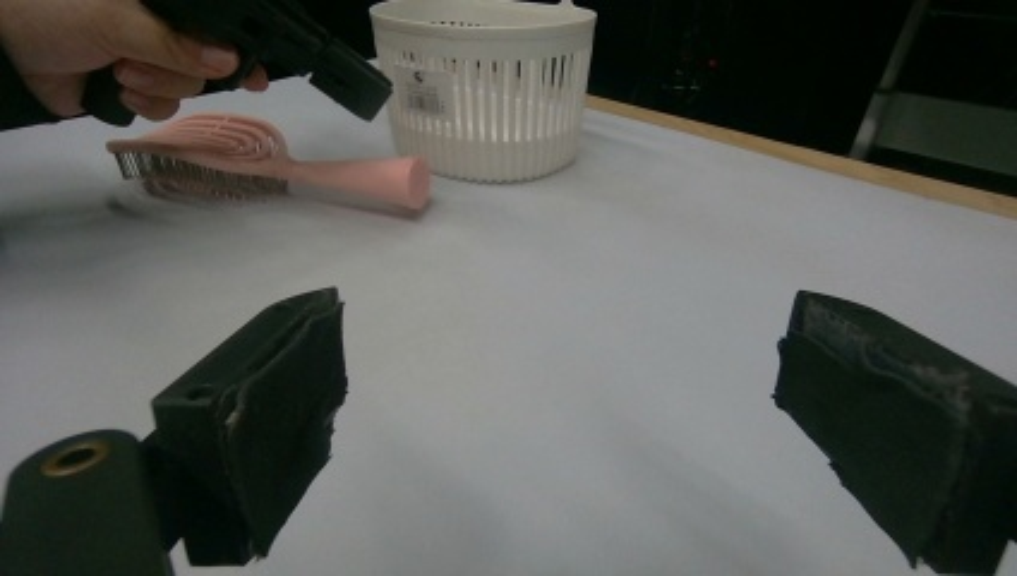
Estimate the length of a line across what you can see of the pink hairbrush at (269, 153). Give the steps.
True size ~ 5.1 cm
Endpoints: (266, 197), (272, 125)
Apparent size = sqrt((272 - 266)**2 + (197 - 125)**2) = 72 px
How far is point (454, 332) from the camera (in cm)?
23.8
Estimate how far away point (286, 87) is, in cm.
55.5
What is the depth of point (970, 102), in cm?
129.6
